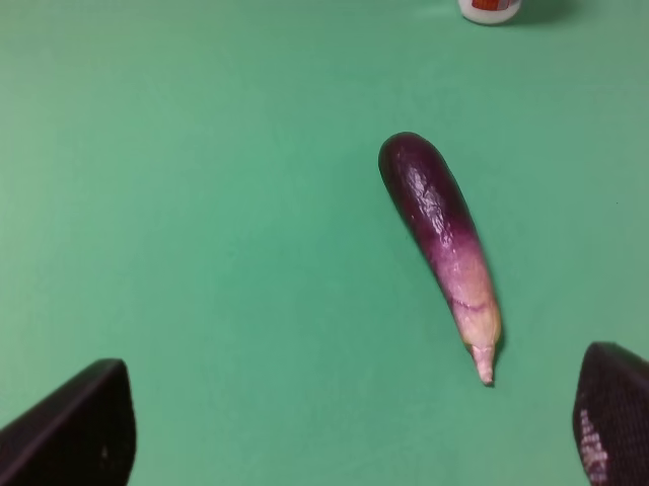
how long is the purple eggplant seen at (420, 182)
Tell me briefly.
About 12.4 centimetres.

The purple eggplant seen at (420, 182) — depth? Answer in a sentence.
It's 32.8 centimetres away.

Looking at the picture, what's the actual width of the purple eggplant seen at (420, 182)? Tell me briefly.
Roughly 2.9 centimetres.

